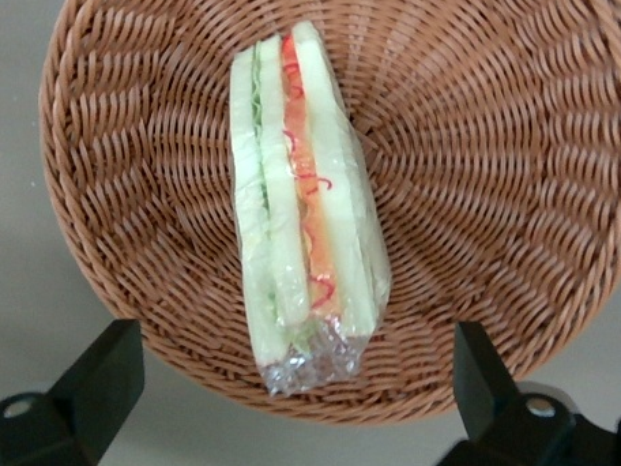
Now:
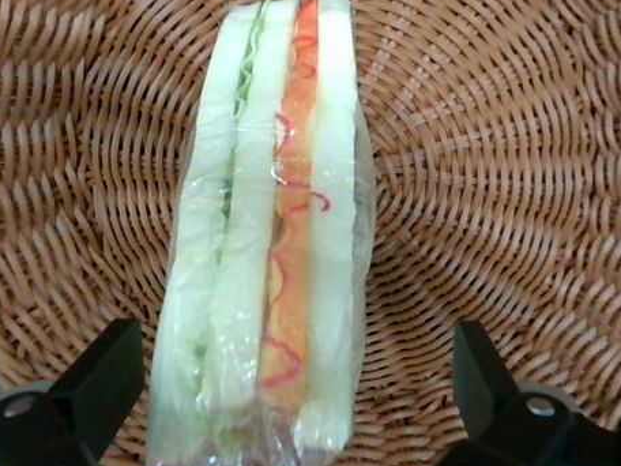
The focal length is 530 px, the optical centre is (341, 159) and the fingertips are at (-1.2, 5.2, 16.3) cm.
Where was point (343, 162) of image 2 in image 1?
[335, 152]
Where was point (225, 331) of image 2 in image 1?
[281, 279]
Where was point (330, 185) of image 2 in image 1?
[329, 171]
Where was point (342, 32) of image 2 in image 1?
[315, 56]
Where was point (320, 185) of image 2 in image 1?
[323, 172]
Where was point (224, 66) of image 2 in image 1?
[240, 103]
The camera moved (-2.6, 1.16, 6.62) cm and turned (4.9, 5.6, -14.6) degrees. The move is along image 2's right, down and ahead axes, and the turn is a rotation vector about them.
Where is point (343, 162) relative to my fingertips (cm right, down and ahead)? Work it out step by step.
In image 1: (335, 152)
Lens distortion: small
Without the rotation = (335, 152) rotated by (-4.9, -5.6, 14.6) degrees = (280, 189)
Shift in x = 280 − 343 = -63 px
Pixels from centre = 280 − 341 = -61 px
Depth = (focal length × move right − pixels from centre × move ahead) / shift = (530 × (-2.6) − (-61) × 6.62) / (-63) = (-1378 − (-403.82)) / (-63) = -974.18 / (-63) = 15.5 cm
Right of the camera = (x − centre x) × depth / focal length = (343 − 341) × 15.5 / 530 = 0.1 cm
Down from the camera = (y − centre y) × depth / focal length = (162 − 159) × 15.5 / 530 = 0.1 cm
Offset = (right, down, depth) − fingertips = (0.1, 0.1, 15.5) − (-1.2, 5.2, 16.3) = (1.3, -5.1, -0.8) cm
If I closed now, would that point be between the fingertips? no
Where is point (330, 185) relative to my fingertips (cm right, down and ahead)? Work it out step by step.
In image 1: (329, 171)
Lens distortion: small
Without the rotation = (329, 171) rotated by (-4.9, -5.6, 14.6) degrees = (269, 206)
Shift in x = 269 − 330 = -61 px
Pixels from centre = 269 − 341 = -72 px
Depth = (focal length × move right − pixels from centre × move ahead) / shift = (530 × (-2.6) − (-72) × 6.62) / (-61) = (-1378 − (-476.64)) / (-61) = -901.36 / (-61) = 14.8 cm
Right of the camera = (x − centre x) × depth / focal length = (330 − 341) × 14.8 / 530 = -0.3 cm
Down from the camera = (y − centre y) × depth / focal length = (185 − 159) × 14.8 / 530 = 0.7 cm
Offset = (right, down, depth) − fingertips = (-0.3, 0.7, 14.8) − (-1.2, 5.2, 16.3) = (0.9, -4.5, -1.5) cm
If I closed now, would that point be between the fingertips? no
